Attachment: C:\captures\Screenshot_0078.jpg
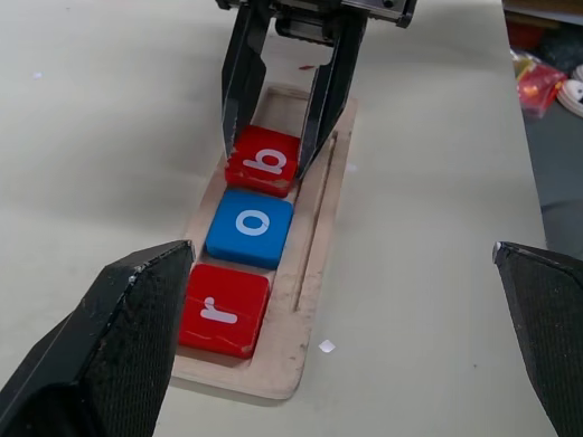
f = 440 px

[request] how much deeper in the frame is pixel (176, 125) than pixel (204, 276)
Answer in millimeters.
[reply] 63
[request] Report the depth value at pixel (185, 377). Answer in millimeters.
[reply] 153
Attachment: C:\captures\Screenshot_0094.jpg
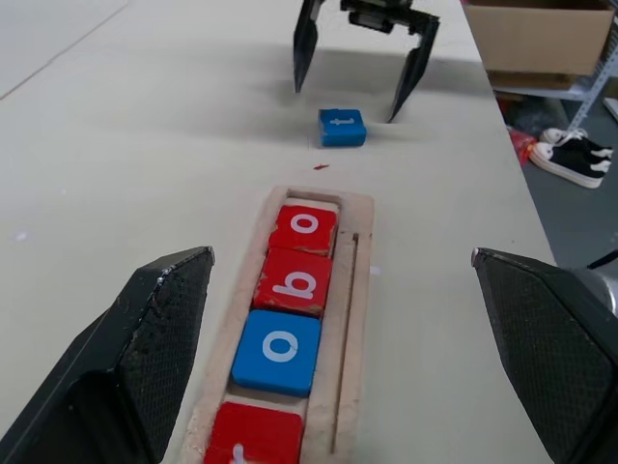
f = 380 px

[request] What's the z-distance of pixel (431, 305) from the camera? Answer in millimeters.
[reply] 177
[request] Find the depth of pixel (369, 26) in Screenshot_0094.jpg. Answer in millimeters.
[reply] 264
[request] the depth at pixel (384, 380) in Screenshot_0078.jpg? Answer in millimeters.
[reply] 158
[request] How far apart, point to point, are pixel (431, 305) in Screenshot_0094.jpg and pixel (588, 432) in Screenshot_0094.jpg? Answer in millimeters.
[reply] 117
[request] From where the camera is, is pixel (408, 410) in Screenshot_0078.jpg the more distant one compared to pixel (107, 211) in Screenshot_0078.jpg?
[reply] No.
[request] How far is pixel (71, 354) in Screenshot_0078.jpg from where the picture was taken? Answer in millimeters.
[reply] 60
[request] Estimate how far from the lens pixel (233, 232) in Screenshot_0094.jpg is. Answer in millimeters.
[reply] 205
